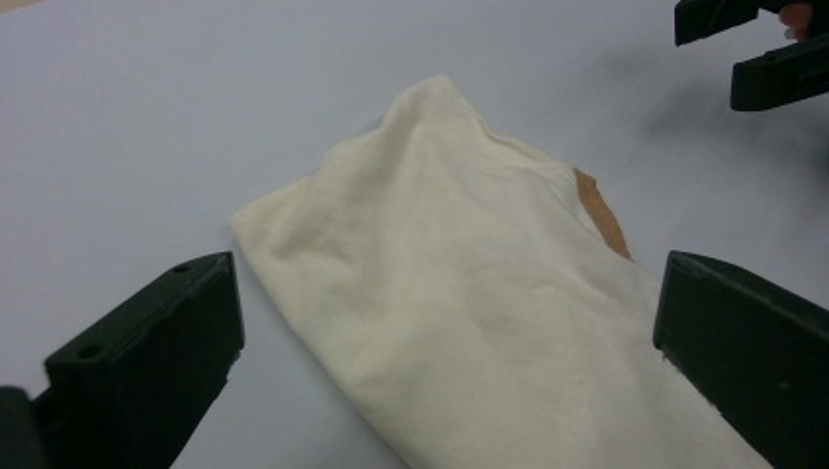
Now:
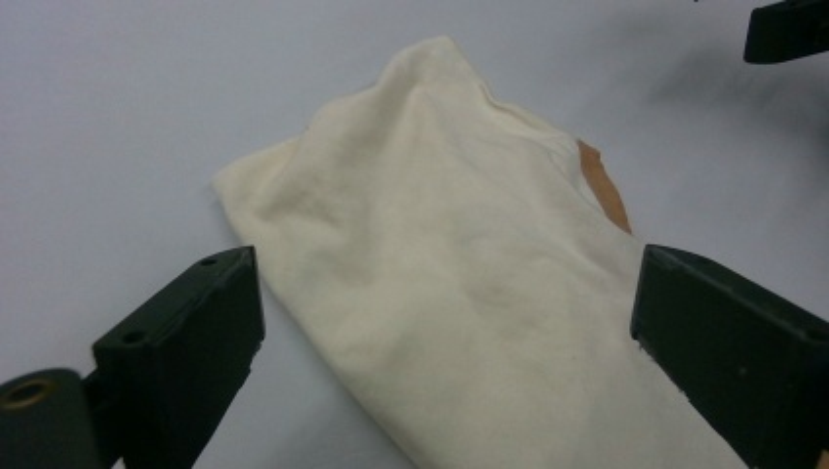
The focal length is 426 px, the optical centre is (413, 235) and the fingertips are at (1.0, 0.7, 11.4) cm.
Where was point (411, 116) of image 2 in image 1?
[415, 153]
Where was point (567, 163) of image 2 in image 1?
[565, 192]
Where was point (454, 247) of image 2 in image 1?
[461, 278]
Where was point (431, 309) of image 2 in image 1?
[442, 339]
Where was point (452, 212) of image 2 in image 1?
[458, 244]
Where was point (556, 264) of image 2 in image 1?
[559, 291]
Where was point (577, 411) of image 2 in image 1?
[587, 433]
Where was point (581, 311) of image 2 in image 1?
[586, 335]
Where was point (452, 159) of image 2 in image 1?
[456, 193]
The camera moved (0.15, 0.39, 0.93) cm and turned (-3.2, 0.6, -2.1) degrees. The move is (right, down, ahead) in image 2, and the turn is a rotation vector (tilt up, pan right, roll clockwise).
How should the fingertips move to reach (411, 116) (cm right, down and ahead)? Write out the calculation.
Match in image 1: (415, 153)
Lens distortion: small, but there's too little parallax to triangulate reliably
Estimated depth ~ 20.1 cm
Right of the camera = (x - centre x) * depth / focal length = (411 - 413) * 20.1 / 426 = -0.1 cm
Down from the camera = (y - centre y) * depth / focal length = (116 - 235) * 20.1 / 426 = -5.6 cm
From the fingertips = (right, down, depth) - fingertips = (-0.1, -5.6, 20.1) - (1.0, 0.7, 11.4) = (-1.1, -6.3, 8.7) cm
Between the fingers? no
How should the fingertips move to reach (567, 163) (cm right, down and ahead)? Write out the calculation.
Match in image 1: (565, 192)
Lens distortion: small
With the camera's turn undone = (565, 192) rotated by (3.2, -0.6, 2.1) degrees = (563, 174)
Disparity in y = 174 - 163 = 11 px
Pixels from centre = 174 - 235 = -61 px
Depth = (focal length * move down - pixels from centre * move ahead) / disparity = (426 * 0.39 - (-61) * 0.93) / 11 = (166.14 - (-56.73)) / 11 = 222.87 / 11 = 20.3 cm
Right of the camera = (x - centre x) * depth / focal length = (567 - 413) * 20.3 / 426 = 7.3 cm
Down from the camera = (y - centre y) * depth / focal length = (163 - 235) * 20.3 / 426 = -3.4 cm
From the fingertips = (right, down, depth) - fingertips = (7.3, -3.4, 20.3) - (1.0, 0.7, 11.4) = (6.3, -4.1, 8.9) cm
Between the fingers? no
